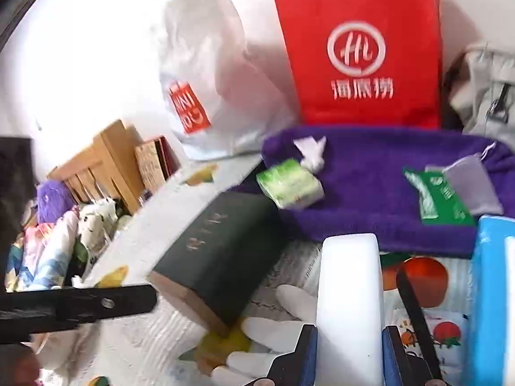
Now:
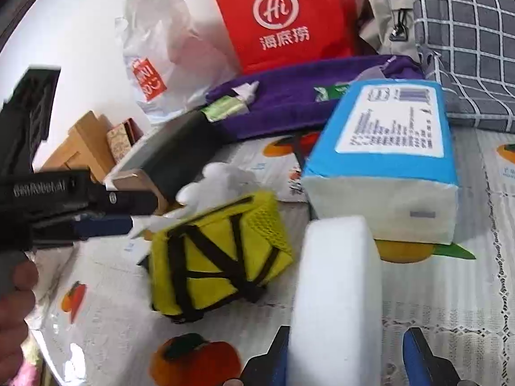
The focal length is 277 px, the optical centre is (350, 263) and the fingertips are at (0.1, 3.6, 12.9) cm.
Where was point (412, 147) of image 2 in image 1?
out of view
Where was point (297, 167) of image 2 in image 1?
[408, 323]
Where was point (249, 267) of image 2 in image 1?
out of view
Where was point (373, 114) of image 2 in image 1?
out of view
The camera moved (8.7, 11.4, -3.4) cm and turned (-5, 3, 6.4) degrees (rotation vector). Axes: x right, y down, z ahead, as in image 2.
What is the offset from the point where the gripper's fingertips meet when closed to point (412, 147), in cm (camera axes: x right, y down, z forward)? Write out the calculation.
Same point in image 1: out of view, so can't triangulate
Estimated depth ~ 15.0 cm
Right of the camera ~ 3.6 cm
Down from the camera ~ -6.8 cm
Offset = (right, down, depth) - fingertips = (3.6, -6.8, 15.0) - (0.1, 3.6, 12.9) = (3.5, -10.4, 2.1) cm
If I closed now, would that point be between the fingertips? no
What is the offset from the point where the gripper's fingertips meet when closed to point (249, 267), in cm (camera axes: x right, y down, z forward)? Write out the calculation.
Same point in image 1: out of view, so can't triangulate
Estimated depth ~ 16.2 cm
Right of the camera ~ -6.2 cm
Down from the camera ~ 0.2 cm
Offset = (right, down, depth) - fingertips = (-6.2, 0.2, 16.2) - (0.1, 3.6, 12.9) = (-6.3, -3.4, 3.3) cm
If I closed now, would that point be between the fingertips? no
